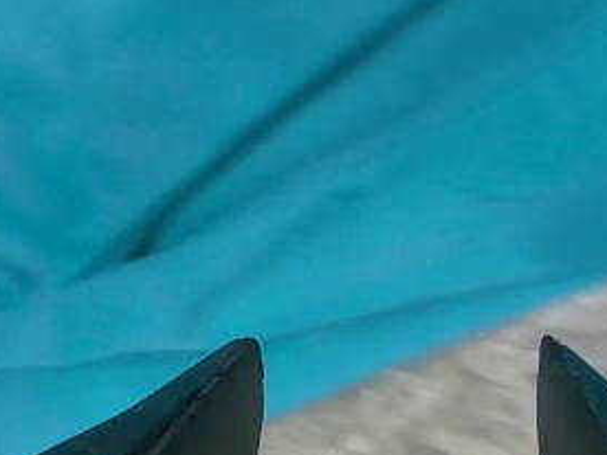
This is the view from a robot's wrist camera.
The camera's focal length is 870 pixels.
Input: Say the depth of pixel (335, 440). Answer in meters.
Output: ~0.277 m
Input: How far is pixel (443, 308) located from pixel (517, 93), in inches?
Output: ~2.5 in
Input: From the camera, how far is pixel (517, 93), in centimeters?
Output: ~21.4 cm
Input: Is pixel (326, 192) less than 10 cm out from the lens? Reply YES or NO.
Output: NO
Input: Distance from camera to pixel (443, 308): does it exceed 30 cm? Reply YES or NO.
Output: NO
